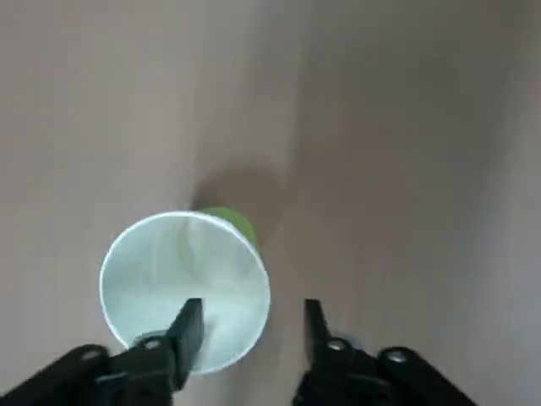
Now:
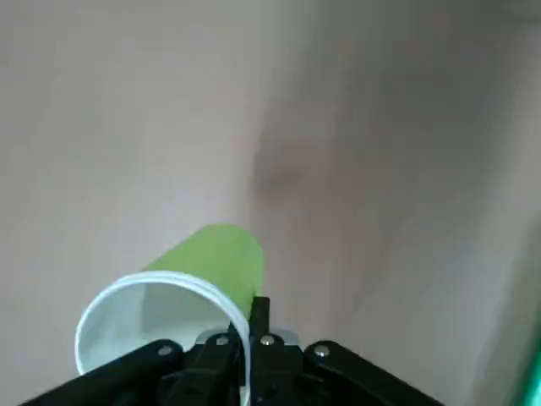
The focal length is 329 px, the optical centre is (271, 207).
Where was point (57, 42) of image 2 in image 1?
[61, 43]
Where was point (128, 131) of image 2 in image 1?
[168, 159]
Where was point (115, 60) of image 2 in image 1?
[144, 60]
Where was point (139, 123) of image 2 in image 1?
[184, 146]
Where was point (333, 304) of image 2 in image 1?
[470, 374]
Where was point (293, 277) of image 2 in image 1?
[413, 342]
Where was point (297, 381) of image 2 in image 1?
on the gripper
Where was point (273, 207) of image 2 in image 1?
[381, 248]
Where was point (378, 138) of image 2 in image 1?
[525, 138]
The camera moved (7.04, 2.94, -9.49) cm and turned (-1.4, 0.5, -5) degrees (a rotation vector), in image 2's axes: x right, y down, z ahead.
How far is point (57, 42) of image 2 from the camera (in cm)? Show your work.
Same point in image 1: (61, 43)
Lens distortion: small
Corrected for the turn = (61, 43) rotated by (1.4, -0.5, 5) degrees = (70, 14)
Parallax in y = 14 - 42 = -28 px
Pixels from centre = 14 - 207 = -193 px
Depth = (focal length · move down - pixels from centre · move ahead) / parallax = (329 · 2.94 - (-193) · (-9.49)) / (-28) = (967.26 - 1831.57) / (-28) = -864.31 / (-28) = 30.9 cm
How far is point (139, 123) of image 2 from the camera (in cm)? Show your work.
Same point in image 1: (184, 146)
Lens distortion: small
Corrected for the turn = (184, 146) rotated by (1.4, -0.5, 5) degrees = (187, 130)
Parallax in x = 187 - 139 = 48 px
Pixels from centre = 187 - 271 = -84 px
Depth = (focal length · move right - pixels from centre · move ahead) / parallax = (329 · 7.04 - (-84) · (-9.49)) / 48 = (2316.16 - 797.16) / 48 = 1519 / 48 = 31.6 cm
